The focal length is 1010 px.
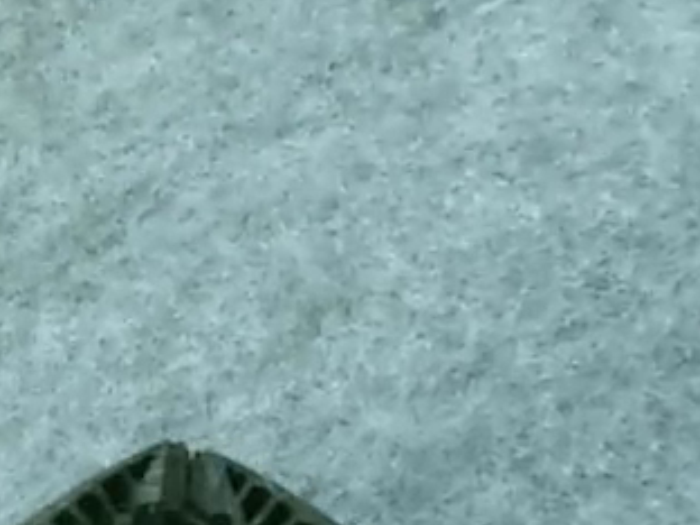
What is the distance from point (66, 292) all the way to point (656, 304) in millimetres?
104

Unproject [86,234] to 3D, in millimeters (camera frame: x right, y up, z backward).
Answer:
(-51, 5, -192)

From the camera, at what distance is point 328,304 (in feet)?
0.583

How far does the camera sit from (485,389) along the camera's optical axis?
168 millimetres

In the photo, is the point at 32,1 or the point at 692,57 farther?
the point at 32,1

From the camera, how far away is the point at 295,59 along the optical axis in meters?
0.203

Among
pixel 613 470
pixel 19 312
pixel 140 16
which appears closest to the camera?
pixel 613 470

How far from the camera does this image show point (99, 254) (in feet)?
0.623

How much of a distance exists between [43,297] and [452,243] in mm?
77

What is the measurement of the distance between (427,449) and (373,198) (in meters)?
0.048

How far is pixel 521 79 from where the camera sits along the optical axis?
0.193 metres

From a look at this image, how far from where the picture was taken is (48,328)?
0.184 m

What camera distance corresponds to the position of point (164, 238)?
7.45 inches

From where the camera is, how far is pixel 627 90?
18.8 cm

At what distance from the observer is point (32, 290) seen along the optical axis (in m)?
0.188

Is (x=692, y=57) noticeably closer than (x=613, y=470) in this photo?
No

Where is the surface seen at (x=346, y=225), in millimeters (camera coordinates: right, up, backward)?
(-1, 7, -184)

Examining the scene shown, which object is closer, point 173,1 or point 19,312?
point 19,312

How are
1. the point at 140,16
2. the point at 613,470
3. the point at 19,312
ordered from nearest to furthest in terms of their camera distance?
the point at 613,470, the point at 19,312, the point at 140,16

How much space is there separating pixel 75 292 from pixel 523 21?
3.93 inches

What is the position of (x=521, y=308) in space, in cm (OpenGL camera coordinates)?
(2.9, -0.8, -17.3)

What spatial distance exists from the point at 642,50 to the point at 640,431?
0.235ft

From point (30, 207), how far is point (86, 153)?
0.052 ft
